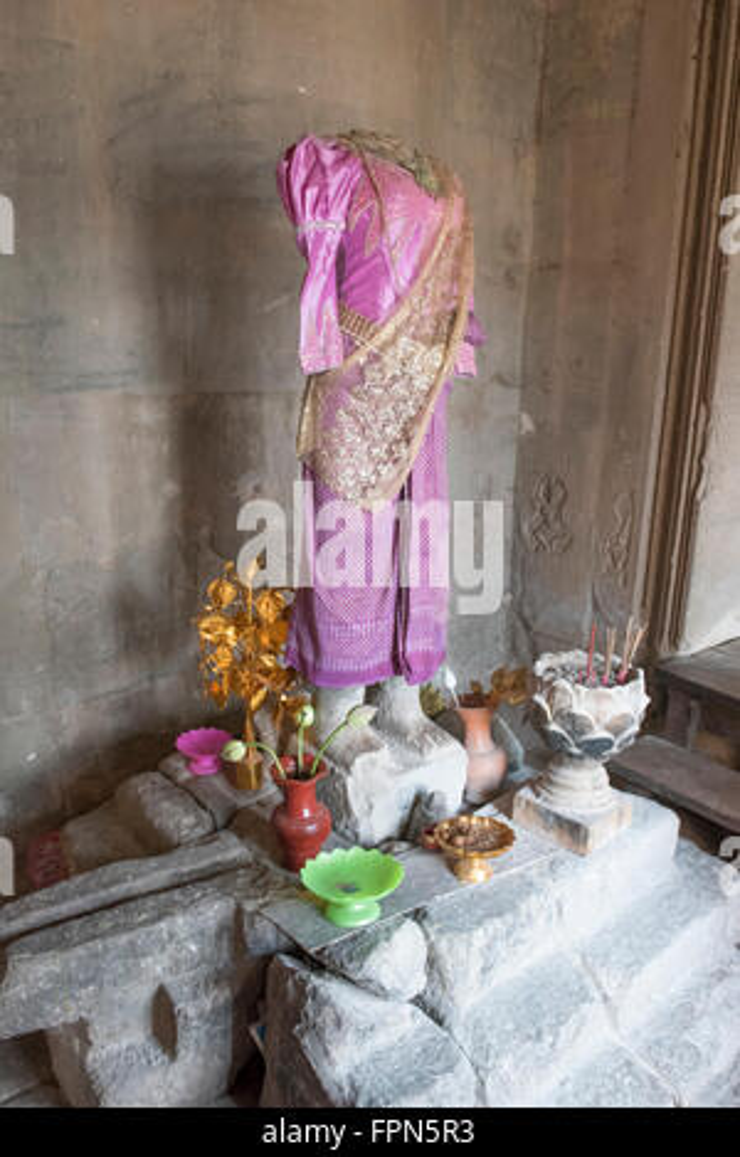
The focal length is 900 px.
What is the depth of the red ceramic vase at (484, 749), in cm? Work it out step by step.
Opposite edges: (474, 706), (483, 802)
True size: about 28.3 cm
Apparent size = sqrt((483 - 474)^2 + (802 - 706)^2) = 96 px
Depth = focal length * true size / apparent size = 900 * 28.3 / 96 = 265.3 cm
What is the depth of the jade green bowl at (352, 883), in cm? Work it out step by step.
Opposite edges: (299, 874), (404, 874)
True size: about 23.8 cm
Apparent size = 404 - 299 = 105 px
Depth = focal length * true size / apparent size = 900 * 23.8 / 105 = 204.0 cm
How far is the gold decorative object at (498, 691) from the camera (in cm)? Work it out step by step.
Opposite edges: (456, 697), (531, 683)
True size: about 22.4 cm
Apparent size = sqrt((531 - 456)^2 + (697 - 683)^2) = 76 px
Depth = focal length * true size / apparent size = 900 * 22.4 / 76 = 265.3 cm
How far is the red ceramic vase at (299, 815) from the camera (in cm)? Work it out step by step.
Opposite edges: (287, 758), (300, 869)
True size: about 27.2 cm
Apparent size = sqrt((300 - 287)^2 + (869 - 758)^2) = 112 px
Depth = focal length * true size / apparent size = 900 * 27.2 / 112 = 218.6 cm
